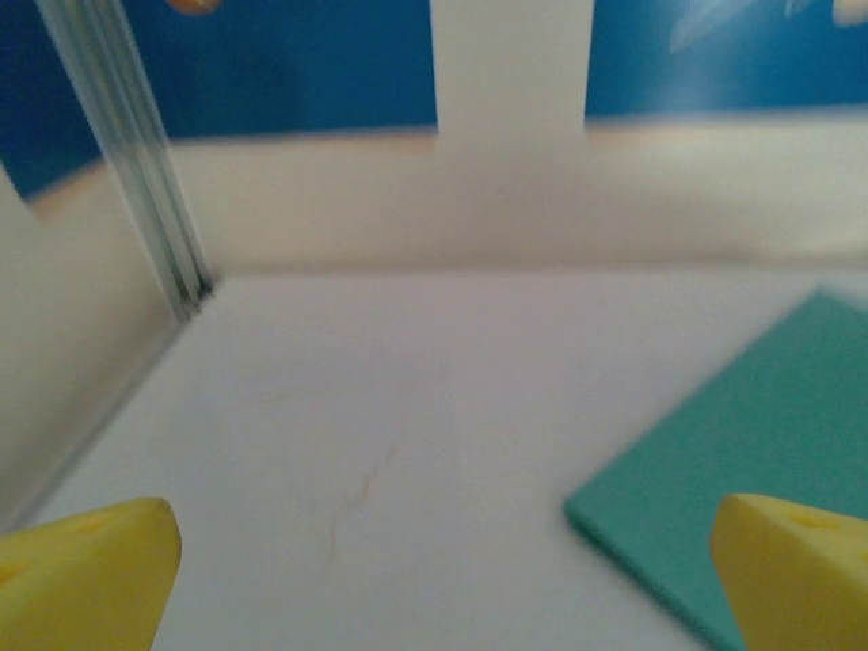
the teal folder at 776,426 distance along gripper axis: 204 mm
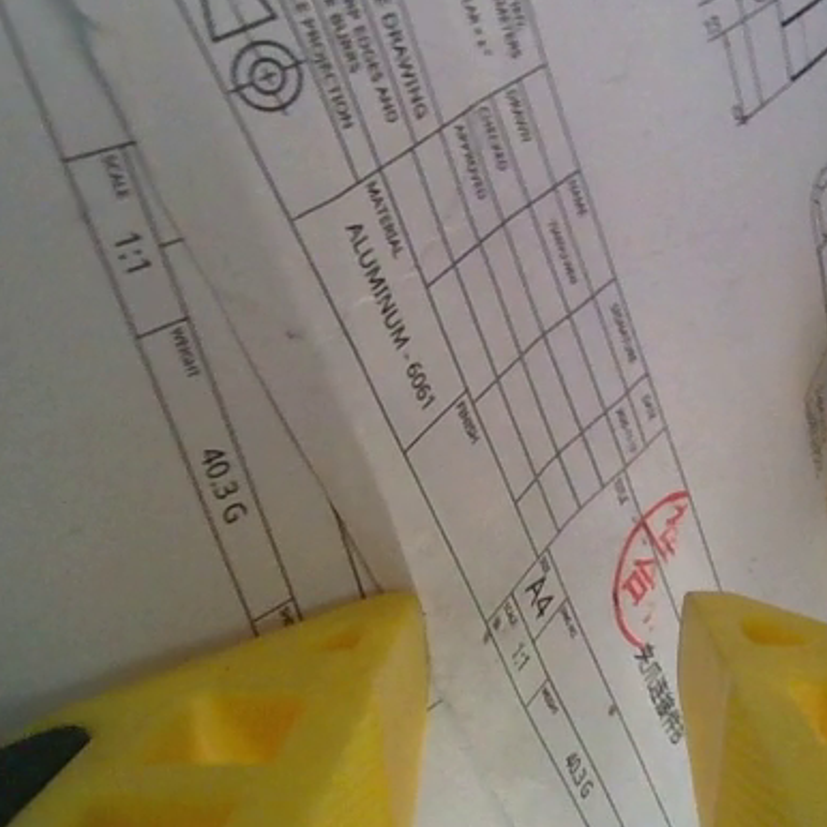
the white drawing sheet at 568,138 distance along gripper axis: 35 mm
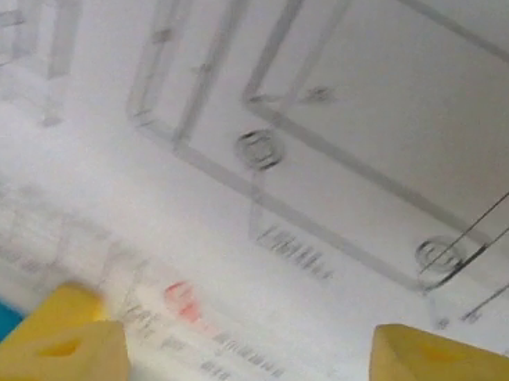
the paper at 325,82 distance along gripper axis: 19 mm
